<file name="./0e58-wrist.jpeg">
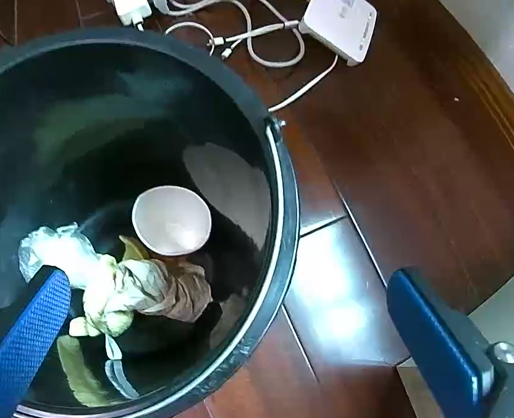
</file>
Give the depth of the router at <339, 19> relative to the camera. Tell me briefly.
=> 20.8 inches or so.
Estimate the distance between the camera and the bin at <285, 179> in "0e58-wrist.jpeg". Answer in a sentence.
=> Its depth is about 7.7 inches.
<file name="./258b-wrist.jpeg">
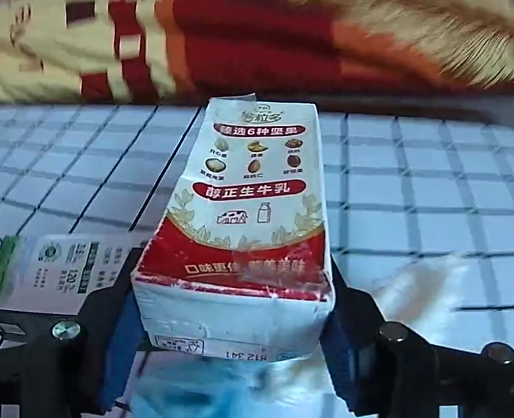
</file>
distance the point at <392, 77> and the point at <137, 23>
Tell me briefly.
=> Just about 11.1 inches.
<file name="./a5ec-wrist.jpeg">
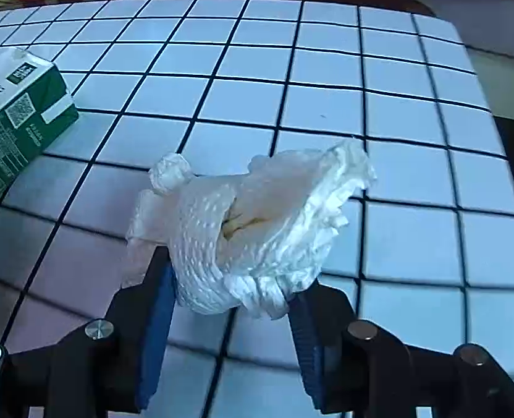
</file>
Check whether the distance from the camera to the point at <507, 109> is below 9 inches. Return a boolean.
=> False
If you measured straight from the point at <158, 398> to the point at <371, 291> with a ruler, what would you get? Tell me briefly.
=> Best guess: 3.5 inches.
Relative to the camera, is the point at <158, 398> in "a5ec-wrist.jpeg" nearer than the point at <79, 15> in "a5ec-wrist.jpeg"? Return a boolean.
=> True
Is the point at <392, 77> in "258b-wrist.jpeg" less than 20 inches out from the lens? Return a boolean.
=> True
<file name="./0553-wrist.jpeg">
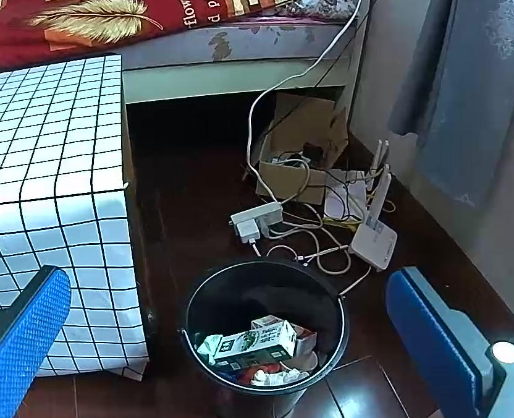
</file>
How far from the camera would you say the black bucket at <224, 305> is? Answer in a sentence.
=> The black bucket at <224, 305> sits about 25.4 inches away.
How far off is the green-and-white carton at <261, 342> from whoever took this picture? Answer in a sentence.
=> The camera is 22.6 inches from the green-and-white carton at <261, 342>.
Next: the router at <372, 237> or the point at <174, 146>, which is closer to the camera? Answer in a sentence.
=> The router at <372, 237> is the nearer one.
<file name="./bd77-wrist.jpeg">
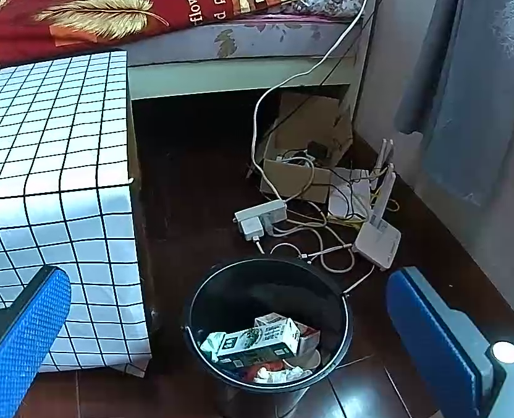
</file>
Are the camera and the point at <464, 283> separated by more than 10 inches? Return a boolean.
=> True
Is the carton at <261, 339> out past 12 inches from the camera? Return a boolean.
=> True
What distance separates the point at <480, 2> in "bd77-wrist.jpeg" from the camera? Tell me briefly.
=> Close to 20.4 inches.
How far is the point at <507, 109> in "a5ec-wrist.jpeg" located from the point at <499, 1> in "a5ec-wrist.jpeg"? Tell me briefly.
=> roughly 7.1 inches
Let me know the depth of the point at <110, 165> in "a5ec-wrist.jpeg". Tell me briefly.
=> Approximately 7.3 inches.
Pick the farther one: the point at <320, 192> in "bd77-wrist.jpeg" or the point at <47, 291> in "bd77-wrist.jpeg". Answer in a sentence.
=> The point at <320, 192> in "bd77-wrist.jpeg" is deeper.
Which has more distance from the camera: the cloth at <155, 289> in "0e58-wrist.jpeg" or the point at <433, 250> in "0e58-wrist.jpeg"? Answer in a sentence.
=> The point at <433, 250> in "0e58-wrist.jpeg" sits farther back.
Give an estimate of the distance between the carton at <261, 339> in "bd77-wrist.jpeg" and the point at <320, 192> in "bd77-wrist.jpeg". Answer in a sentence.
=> The distance is about 23.2 inches.
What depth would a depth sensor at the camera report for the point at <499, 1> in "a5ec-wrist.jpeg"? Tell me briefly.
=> Around 11.8 inches.
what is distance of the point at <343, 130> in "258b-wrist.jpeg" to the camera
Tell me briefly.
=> Close to 12.5 inches.
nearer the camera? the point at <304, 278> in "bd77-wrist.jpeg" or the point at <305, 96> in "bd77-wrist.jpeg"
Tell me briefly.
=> Looks like the point at <304, 278> in "bd77-wrist.jpeg".
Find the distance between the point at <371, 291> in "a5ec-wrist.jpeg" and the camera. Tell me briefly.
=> 5.6 inches from the camera.
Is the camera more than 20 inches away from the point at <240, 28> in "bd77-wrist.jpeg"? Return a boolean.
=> True
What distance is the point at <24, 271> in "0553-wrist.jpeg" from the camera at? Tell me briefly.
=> Roughly 17.4 inches.
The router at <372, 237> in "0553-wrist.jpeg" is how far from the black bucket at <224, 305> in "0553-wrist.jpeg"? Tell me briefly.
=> ~19.2 inches
